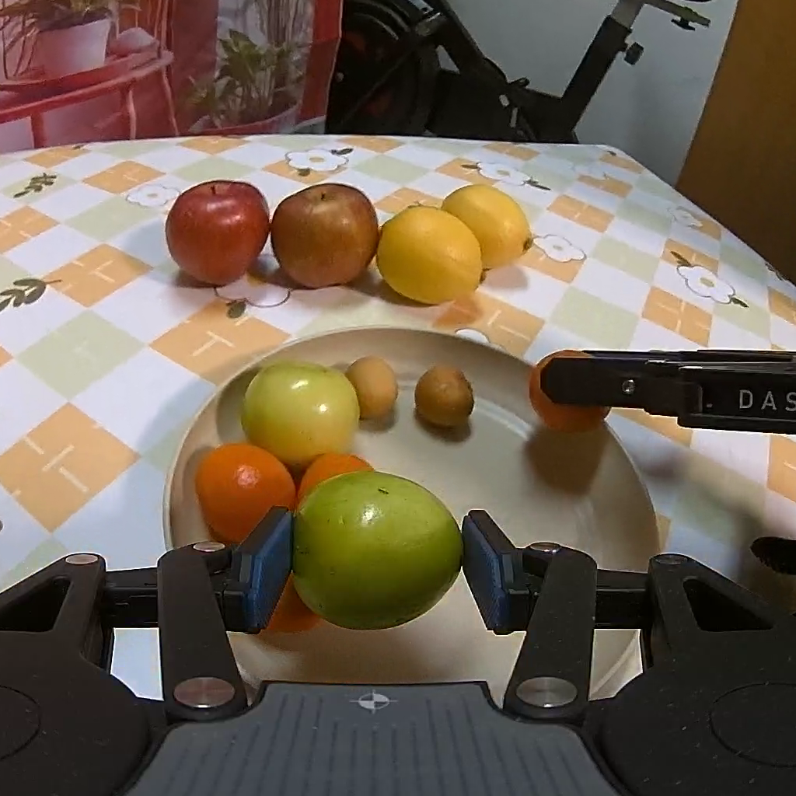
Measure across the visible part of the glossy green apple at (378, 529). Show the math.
Real size ≈ 4.0 cm
Edges: (358, 629), (390, 473)
Apparent size = sqrt((390 - 358)^2 + (629 - 473)^2) = 159 px
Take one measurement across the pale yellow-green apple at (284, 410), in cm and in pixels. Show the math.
Real size ≈ 4.8 cm
Edges: (243, 397), (355, 434)
Apparent size = sqrt((355 - 243)^2 + (434 - 397)^2) = 118 px
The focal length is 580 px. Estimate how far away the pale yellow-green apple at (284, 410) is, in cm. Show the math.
Depth = focal length * real size / apparent size = 580 * 4.8 / 118 = 23.6 cm
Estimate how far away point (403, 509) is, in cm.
13.7
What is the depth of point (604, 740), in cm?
5.0
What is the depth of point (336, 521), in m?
0.135
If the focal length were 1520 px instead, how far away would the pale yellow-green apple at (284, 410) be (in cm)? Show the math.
Depth = focal length * real size / apparent size = 1520 * 4.8 / 118 = 61.8 cm
